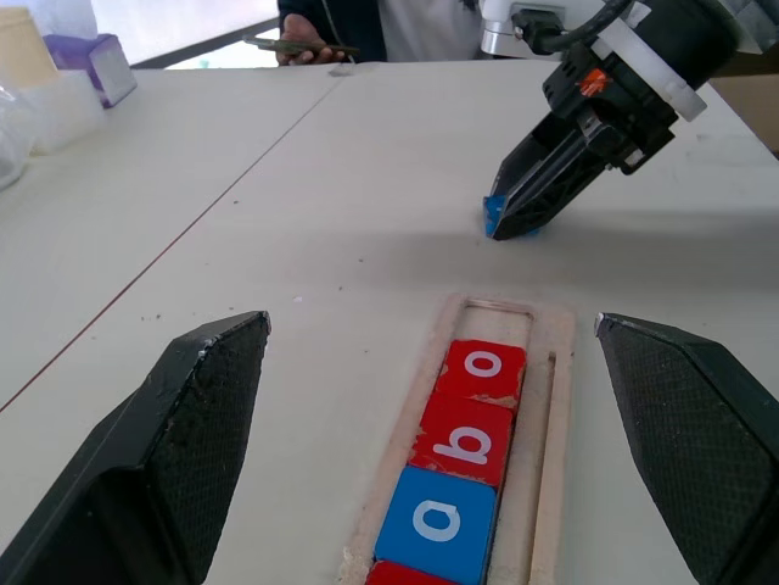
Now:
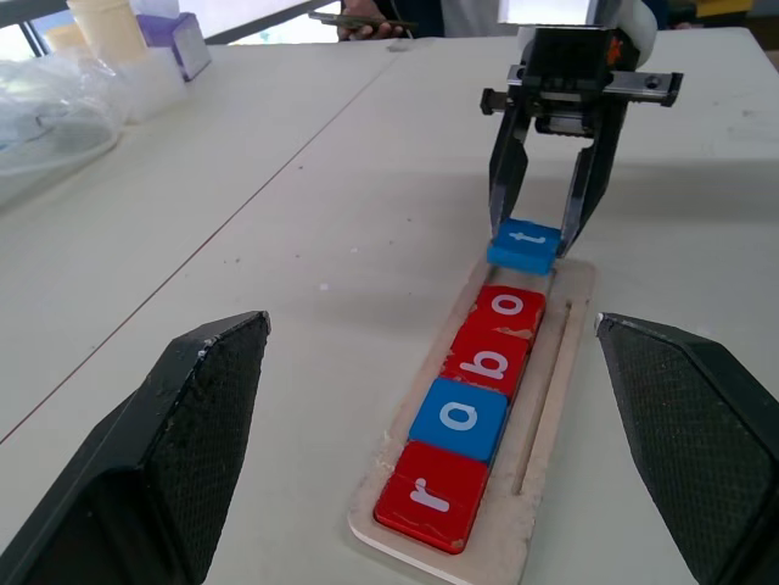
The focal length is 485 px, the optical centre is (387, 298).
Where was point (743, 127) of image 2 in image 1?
[699, 151]
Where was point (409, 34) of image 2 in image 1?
[351, 59]
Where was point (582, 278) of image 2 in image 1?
[562, 325]
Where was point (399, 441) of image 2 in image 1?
[363, 561]
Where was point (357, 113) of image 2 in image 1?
[298, 141]
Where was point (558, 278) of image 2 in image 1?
[536, 326]
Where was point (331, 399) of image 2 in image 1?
[274, 500]
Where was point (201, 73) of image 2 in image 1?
[124, 100]
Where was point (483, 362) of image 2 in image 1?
[461, 442]
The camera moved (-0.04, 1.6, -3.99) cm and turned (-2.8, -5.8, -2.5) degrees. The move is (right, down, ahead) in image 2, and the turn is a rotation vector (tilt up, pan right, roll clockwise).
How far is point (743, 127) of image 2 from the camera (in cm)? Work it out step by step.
Same point in image 1: (699, 151)
Lens distortion: too large to triangulate
Depth by eye ≈ 36.6 cm
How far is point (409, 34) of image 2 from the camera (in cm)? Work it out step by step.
Same point in image 1: (351, 59)
Lens distortion: small
Corrected for the turn = (351, 59) rotated by (2.8, 5.8, 2.5) degrees = (411, 29)
Shift in y = 29 − 34 = -5 px, too small to triangulate
Depth by eye ≈ 79.8 cm
